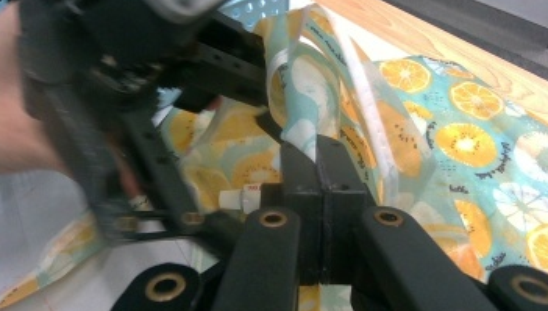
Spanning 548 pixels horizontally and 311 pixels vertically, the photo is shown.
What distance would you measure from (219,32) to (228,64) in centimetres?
2.3

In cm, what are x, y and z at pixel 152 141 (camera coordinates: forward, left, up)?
(11.7, 4.2, 0.5)

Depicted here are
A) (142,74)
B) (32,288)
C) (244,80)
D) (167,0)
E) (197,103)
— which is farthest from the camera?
(32,288)

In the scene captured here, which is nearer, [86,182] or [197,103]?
[86,182]

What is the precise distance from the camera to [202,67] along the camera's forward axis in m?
0.139

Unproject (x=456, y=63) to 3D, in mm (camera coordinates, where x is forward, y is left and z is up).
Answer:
(380, -209, 105)

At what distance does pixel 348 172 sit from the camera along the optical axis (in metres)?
0.089

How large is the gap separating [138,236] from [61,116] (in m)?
0.045

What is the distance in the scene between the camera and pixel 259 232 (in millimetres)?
67

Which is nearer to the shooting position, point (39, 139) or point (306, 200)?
point (306, 200)

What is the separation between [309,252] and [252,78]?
0.094 metres

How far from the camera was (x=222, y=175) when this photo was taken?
0.616 feet

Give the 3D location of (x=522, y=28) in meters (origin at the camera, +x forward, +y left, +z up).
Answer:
(1.350, -1.018, 0.519)

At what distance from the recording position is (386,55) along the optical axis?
0.380 metres

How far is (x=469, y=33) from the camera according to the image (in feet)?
4.664

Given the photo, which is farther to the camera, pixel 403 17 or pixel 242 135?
pixel 403 17

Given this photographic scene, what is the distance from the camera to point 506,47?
1342mm

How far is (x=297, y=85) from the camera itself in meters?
0.137

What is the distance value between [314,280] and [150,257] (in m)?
0.194

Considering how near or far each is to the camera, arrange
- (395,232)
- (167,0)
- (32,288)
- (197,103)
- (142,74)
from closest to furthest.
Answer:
1. (395,232)
2. (167,0)
3. (142,74)
4. (197,103)
5. (32,288)

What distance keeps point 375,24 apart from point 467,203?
28.5 cm

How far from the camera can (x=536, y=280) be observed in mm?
57

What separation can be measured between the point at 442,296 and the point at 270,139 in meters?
0.135
